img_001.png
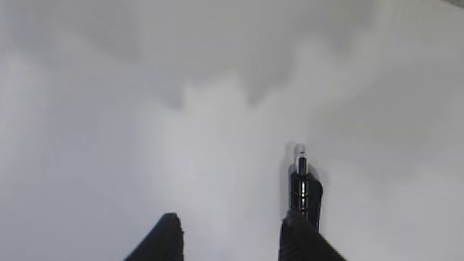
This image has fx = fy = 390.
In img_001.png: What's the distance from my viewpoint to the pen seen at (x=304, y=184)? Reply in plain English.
About 19.3 cm from the camera.

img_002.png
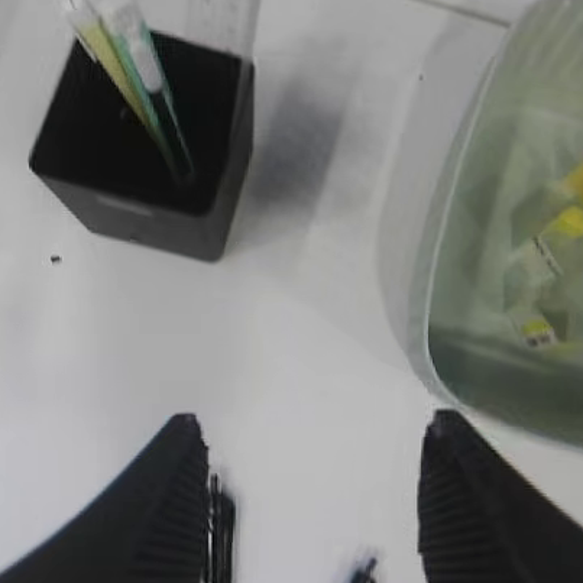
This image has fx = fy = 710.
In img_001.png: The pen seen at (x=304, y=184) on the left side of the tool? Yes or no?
No

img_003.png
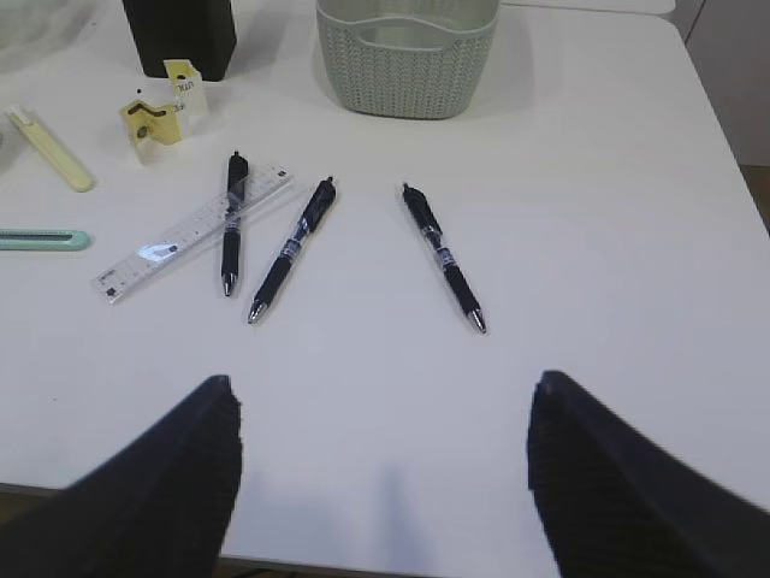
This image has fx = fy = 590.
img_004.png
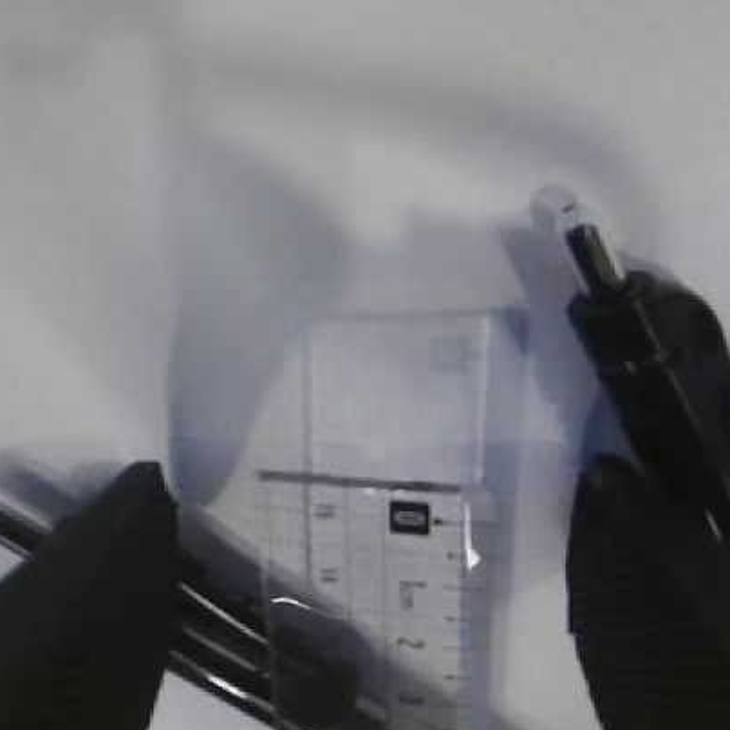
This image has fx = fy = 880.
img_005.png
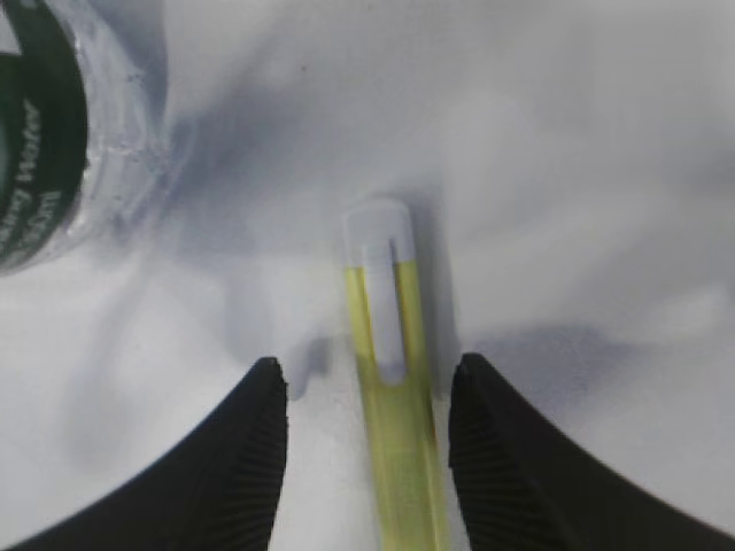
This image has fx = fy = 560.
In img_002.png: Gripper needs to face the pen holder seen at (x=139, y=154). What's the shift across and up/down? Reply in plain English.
You'd go 6.7 cm to the left and 0.1 cm up.

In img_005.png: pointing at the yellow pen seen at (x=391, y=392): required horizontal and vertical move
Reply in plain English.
Adjust 0.6 cm to the right and 0.2 cm down.

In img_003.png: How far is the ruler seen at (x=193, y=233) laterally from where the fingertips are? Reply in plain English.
My estimate is 13.1 cm to the left.

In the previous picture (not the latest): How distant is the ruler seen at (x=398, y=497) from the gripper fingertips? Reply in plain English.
Looks like 1.5 cm.

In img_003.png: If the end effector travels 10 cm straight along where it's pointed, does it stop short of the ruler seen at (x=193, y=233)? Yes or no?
Yes

